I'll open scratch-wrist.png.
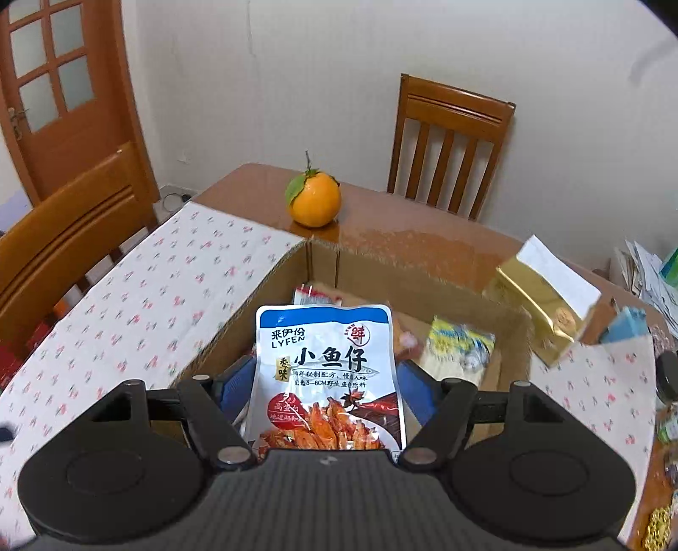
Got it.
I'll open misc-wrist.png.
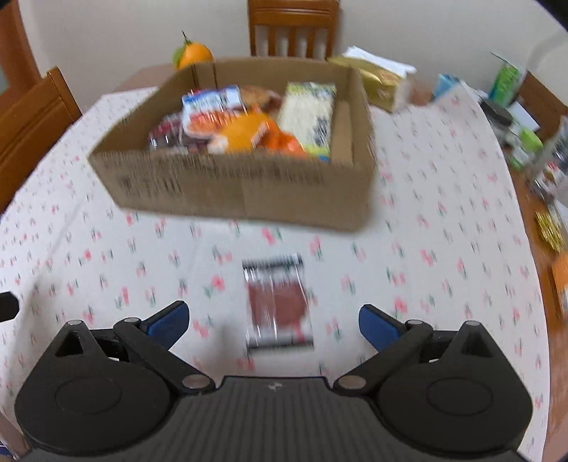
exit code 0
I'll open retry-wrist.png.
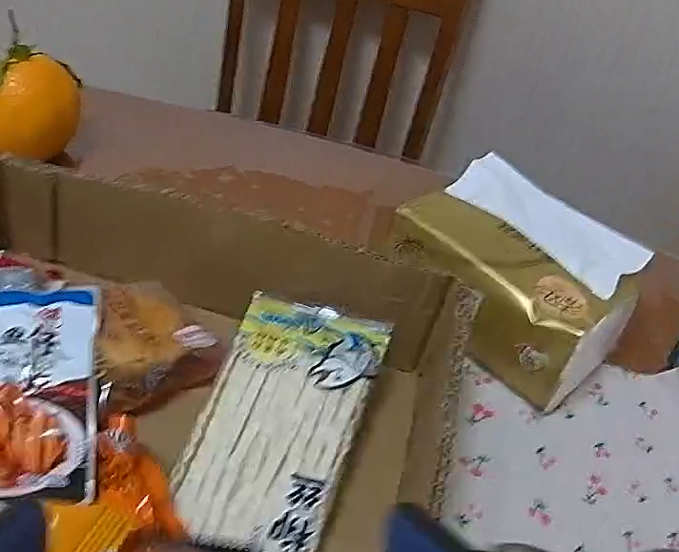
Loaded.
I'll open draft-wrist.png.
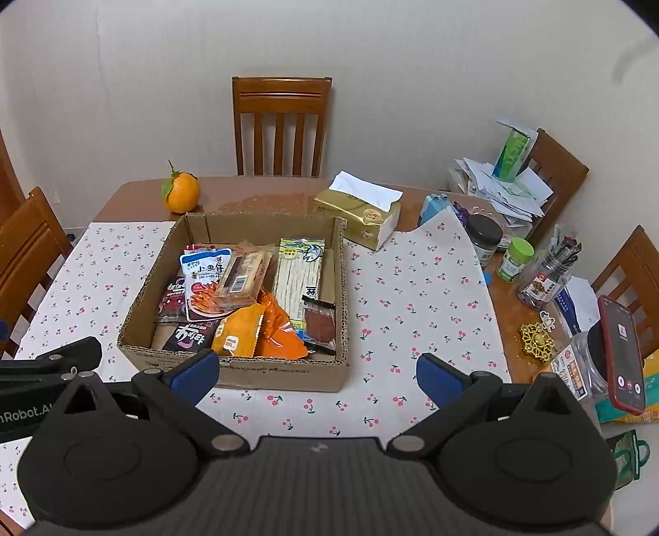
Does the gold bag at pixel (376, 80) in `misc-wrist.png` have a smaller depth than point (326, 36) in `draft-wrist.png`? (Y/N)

Y

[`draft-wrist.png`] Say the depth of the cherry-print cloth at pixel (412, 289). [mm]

476

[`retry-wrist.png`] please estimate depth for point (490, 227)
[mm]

404

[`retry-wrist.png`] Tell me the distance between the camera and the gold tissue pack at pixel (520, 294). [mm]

368

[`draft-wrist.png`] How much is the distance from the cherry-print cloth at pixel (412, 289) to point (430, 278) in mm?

45

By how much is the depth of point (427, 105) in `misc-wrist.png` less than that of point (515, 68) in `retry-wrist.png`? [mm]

766

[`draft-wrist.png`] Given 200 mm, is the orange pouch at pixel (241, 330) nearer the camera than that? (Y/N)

N

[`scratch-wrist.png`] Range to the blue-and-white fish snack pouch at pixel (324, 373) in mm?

139

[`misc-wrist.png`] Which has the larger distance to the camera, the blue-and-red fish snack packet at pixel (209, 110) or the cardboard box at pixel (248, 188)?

blue-and-red fish snack packet

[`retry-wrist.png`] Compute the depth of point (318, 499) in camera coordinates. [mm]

263

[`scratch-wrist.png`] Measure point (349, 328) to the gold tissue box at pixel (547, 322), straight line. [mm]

272

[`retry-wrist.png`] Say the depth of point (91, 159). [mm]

493

